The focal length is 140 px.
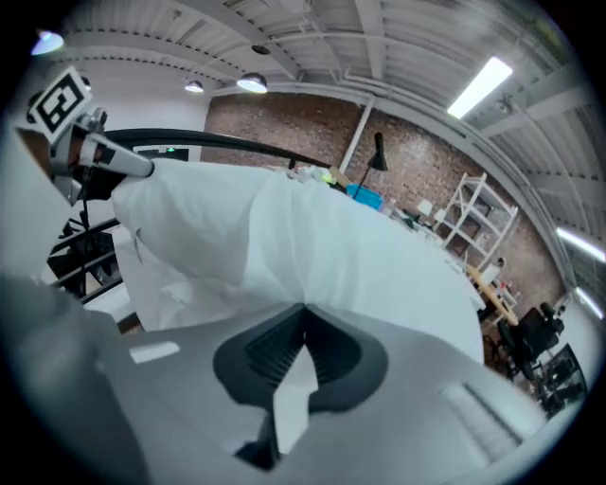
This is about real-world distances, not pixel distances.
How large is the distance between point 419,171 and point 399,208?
0.800 m

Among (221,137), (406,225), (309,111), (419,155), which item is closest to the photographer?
(221,137)

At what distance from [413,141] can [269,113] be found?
3376mm

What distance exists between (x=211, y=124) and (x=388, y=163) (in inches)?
237.59

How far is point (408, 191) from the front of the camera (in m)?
2.252

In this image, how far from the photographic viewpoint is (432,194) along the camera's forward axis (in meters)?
2.054

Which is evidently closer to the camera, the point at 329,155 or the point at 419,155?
the point at 419,155

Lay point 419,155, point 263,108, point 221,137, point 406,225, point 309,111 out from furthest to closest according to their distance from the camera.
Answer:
point 263,108
point 309,111
point 419,155
point 406,225
point 221,137

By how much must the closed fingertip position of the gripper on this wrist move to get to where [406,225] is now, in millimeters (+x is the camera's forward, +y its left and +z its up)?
(799, -752, 135)

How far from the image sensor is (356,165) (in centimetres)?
254.5

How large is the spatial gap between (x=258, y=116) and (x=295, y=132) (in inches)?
54.89

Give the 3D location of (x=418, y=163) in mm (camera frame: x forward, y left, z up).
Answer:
(2001, -2085, 1338)

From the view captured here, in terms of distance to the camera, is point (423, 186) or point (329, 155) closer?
point (423, 186)

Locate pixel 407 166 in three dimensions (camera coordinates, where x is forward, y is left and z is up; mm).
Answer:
(2116, -1896, 1299)

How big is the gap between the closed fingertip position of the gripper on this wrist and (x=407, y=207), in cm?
305.5

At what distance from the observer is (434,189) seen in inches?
79.09

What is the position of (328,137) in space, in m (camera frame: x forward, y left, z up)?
(2.607, -0.504, 2.072)

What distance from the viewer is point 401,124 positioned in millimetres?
1903

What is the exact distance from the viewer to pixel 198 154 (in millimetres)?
4723

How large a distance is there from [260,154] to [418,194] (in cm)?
379.2

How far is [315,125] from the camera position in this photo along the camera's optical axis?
2.613 metres

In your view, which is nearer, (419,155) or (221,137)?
(221,137)

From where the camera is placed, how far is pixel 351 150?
2369 millimetres

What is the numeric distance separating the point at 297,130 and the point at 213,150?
11.822 feet

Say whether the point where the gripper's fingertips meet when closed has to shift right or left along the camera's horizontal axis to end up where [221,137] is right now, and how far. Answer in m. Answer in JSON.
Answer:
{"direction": "left", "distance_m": 0.482}

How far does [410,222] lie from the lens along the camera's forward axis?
1.687 metres
